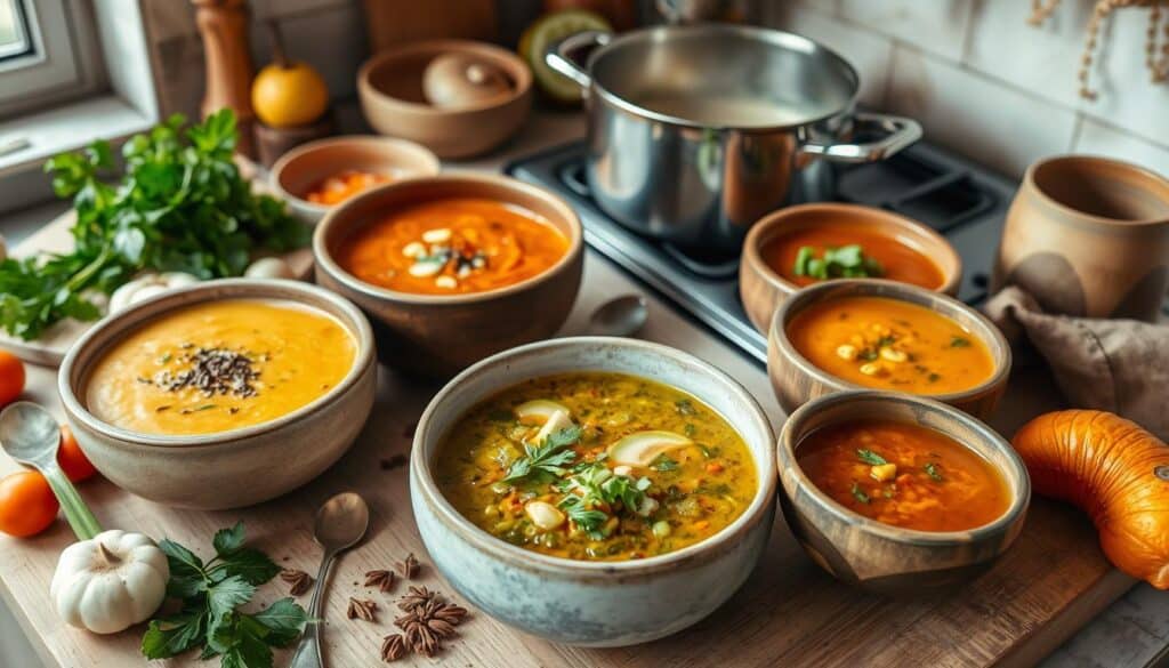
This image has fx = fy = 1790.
lens-to-rustic ceramic bowl @ (593,582) distance (cm): 90
measured distance the rustic ceramic bowl @ (593,582) to the sliced garlic in soup @ (645,447) (cm): 13
viewer distance to the bowl of chopped vegetables @ (593,488) (cm): 96
depth of the glazed brown bowl @ (231,449) (cm): 99
depth at the sliced garlic in soup @ (645,447) (cm): 101
straight-line distance the glazed brown bowl @ (231,449) to the bowl of chopped vegetables @ (593,488) (cm): 20
the point at (27,119) ↔ the point at (1028,554) distance (cm): 83
